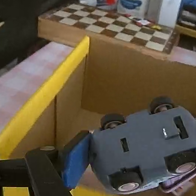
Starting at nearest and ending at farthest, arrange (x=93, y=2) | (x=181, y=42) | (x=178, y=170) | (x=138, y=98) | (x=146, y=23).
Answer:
(x=178, y=170) → (x=138, y=98) → (x=146, y=23) → (x=181, y=42) → (x=93, y=2)

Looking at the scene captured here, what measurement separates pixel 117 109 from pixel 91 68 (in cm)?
7.0

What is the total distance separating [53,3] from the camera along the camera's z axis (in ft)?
2.08

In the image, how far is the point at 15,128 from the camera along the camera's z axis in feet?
0.68

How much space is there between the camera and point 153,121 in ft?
0.42

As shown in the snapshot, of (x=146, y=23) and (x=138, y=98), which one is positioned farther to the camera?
(x=146, y=23)

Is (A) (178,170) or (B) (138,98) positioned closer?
(A) (178,170)

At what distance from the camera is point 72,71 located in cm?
31.1

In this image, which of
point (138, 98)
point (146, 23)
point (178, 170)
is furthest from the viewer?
point (146, 23)

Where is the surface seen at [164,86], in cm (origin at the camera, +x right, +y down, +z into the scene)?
(8.5, -1.4, 34.6)

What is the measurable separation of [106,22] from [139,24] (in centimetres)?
7.3

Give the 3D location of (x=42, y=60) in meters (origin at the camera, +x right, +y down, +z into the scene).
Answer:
(-0.104, -0.067, 0.509)

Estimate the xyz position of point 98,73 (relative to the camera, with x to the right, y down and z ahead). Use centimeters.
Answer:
(0.0, -3.2, 36.8)

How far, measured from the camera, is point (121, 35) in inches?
20.92

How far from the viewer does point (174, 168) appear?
0.374 ft

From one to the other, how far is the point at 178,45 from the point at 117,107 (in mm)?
362

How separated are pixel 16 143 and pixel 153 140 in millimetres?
127

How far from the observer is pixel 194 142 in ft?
0.38

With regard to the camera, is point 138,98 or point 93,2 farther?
point 93,2

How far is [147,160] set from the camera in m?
0.12

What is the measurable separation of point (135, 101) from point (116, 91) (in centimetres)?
2.9

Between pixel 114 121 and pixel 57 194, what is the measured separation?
65 millimetres

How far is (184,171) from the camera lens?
0.12m
